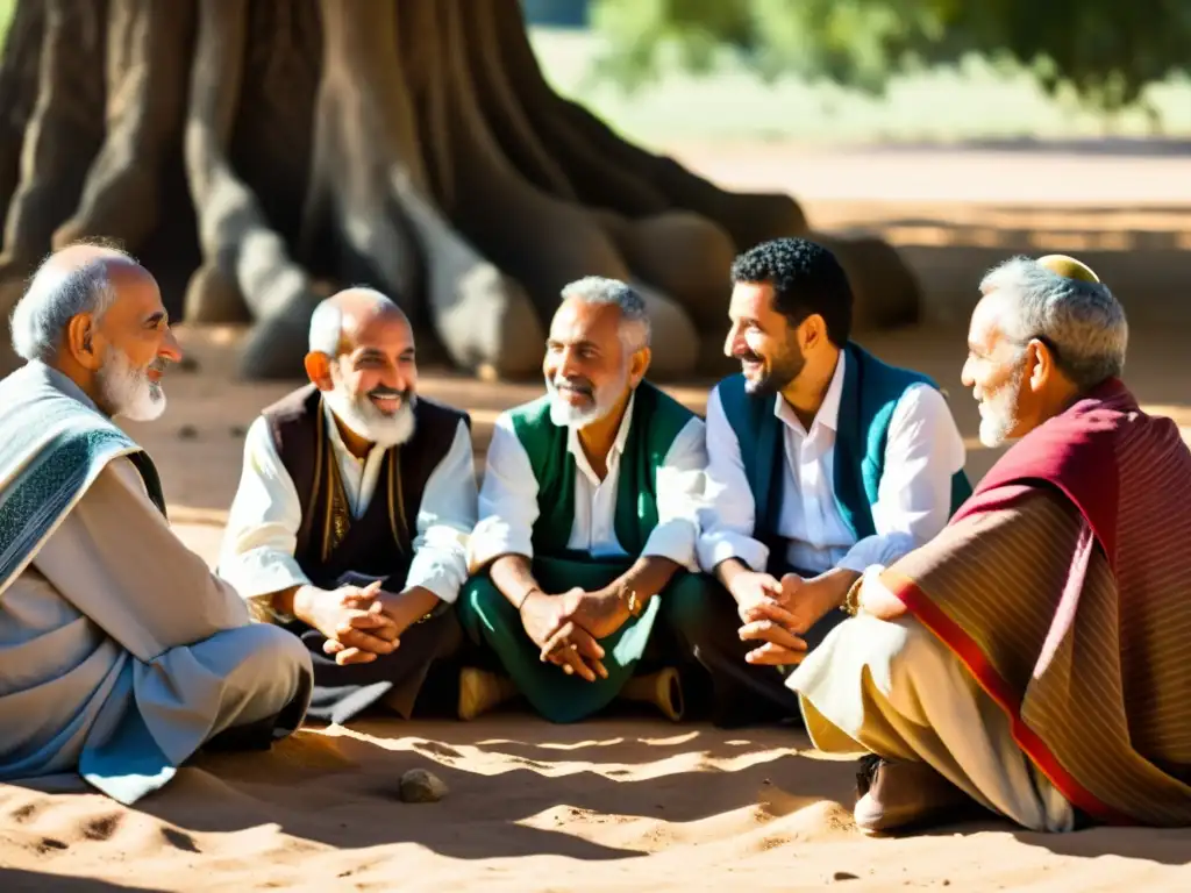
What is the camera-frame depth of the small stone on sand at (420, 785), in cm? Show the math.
Opposite edges: (398, 786), (447, 786)
True size parallel to the image plane: about 11.8 cm
Size in the image = 447 - 398 = 49 px
Focal length: about 3740 px
Distance = focal length * true size / size in the image = 3740 * 11.8 / 49 = 900.7 cm
